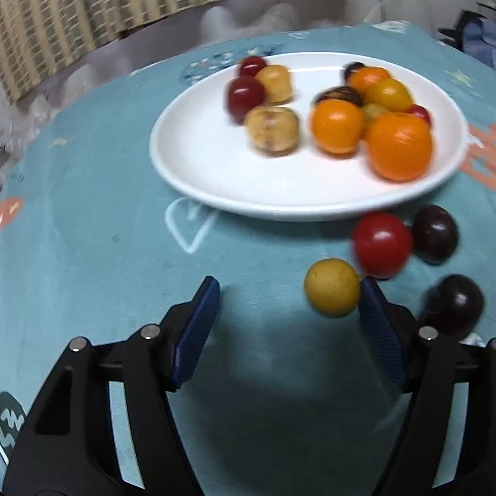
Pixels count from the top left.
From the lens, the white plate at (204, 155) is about twenty centimetres away.
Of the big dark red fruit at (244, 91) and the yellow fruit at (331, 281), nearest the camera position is the yellow fruit.
